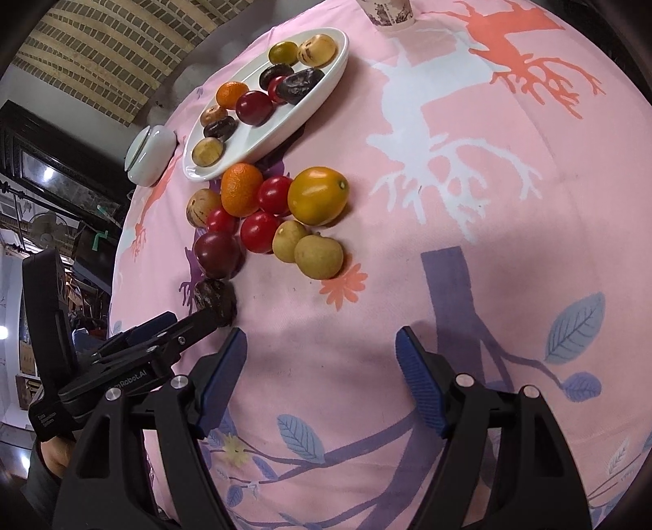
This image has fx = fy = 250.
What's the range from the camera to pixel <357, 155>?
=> 17.0 cm
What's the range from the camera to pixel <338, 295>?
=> 15.2 cm
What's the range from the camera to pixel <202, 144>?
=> 24.8 cm
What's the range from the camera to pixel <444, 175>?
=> 13.1 cm
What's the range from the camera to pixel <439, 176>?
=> 13.2 cm
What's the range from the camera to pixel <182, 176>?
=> 33.2 cm
